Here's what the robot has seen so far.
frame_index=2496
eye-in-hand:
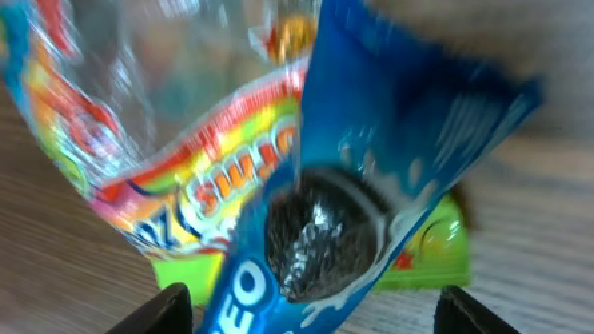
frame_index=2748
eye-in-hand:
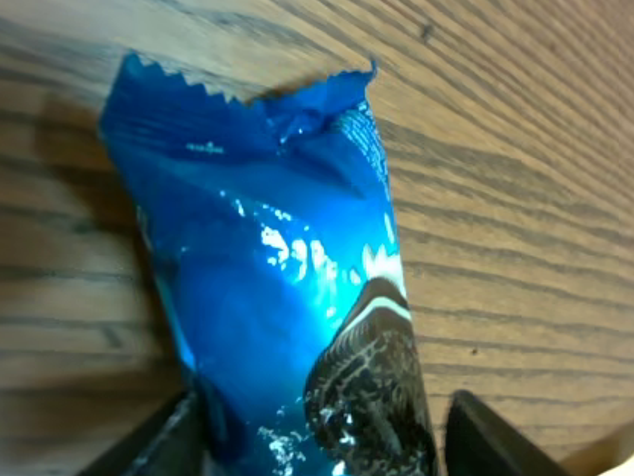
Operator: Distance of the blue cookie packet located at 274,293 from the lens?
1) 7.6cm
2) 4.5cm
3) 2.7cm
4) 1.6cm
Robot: 1)
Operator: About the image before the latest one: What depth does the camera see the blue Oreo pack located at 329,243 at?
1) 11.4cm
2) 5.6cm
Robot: 1)
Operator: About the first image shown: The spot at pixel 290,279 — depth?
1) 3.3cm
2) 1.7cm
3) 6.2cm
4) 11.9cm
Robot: 4)
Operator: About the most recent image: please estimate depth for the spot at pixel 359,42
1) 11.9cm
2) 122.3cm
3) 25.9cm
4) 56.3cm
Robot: 1)
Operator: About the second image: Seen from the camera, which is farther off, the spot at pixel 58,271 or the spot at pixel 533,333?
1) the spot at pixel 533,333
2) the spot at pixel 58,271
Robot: 1)
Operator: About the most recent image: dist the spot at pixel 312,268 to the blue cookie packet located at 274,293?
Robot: 0.7cm.
